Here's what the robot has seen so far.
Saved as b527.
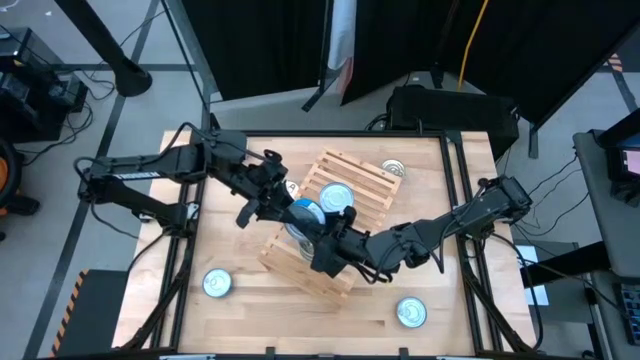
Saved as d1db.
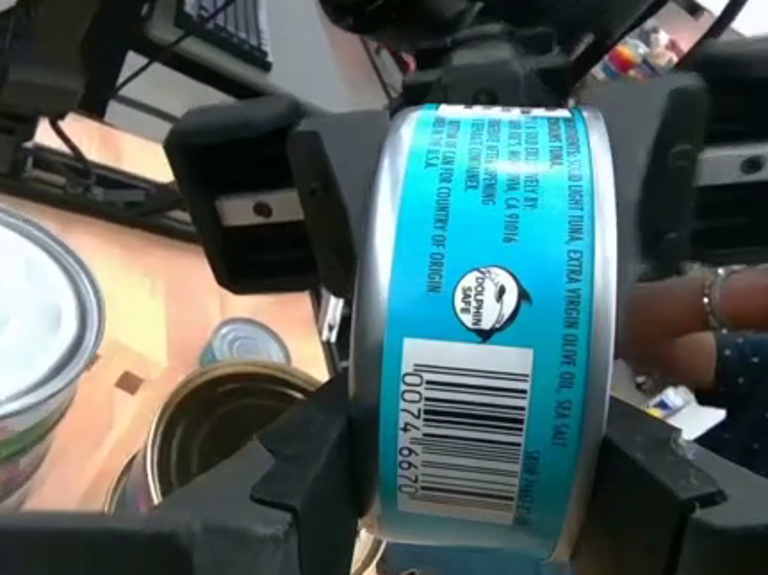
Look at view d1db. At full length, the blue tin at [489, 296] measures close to 67 millimetres.
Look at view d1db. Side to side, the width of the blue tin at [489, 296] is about 34 millimetres.
